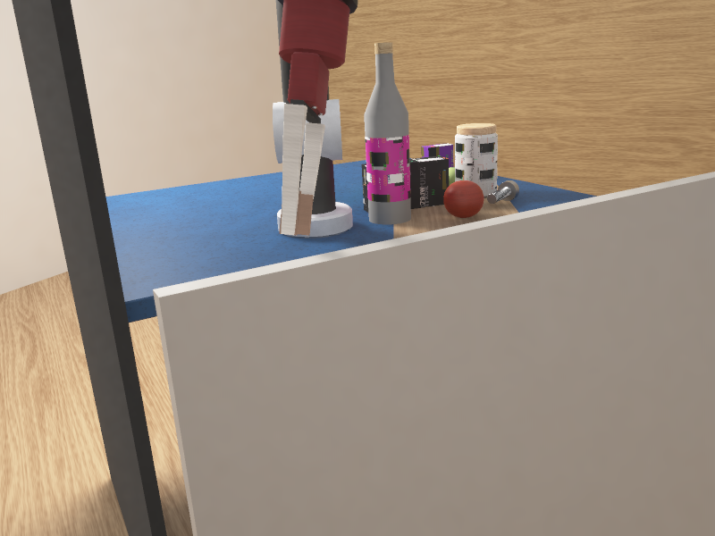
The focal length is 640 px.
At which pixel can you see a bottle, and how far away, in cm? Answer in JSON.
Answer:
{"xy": [387, 146], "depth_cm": 107.6}

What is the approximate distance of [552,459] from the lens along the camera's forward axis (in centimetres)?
73.4

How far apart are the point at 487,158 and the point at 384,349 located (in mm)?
764

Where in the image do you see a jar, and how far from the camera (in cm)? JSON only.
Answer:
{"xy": [477, 155], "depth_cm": 123.9}

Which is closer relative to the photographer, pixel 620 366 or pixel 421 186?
pixel 620 366

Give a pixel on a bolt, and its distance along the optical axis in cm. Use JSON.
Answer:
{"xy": [504, 192], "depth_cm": 120.8}

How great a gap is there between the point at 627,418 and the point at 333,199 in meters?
0.568

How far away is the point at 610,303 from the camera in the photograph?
0.712m

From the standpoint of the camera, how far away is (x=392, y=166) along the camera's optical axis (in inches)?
42.83

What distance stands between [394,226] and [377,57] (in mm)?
282

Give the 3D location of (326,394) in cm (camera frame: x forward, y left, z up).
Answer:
(55.4, 2.7, -11.0)

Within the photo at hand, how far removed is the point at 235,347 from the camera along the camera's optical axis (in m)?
0.500

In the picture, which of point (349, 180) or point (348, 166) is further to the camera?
point (348, 166)

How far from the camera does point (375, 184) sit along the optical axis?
1.105 meters

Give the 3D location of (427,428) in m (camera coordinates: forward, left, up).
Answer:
(0.624, -0.068, -0.156)

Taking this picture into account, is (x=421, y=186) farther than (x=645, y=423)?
Yes

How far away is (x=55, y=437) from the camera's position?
1889 millimetres

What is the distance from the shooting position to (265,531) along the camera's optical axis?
561 millimetres

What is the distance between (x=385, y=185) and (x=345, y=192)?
1.014 feet

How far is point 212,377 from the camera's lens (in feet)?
1.630
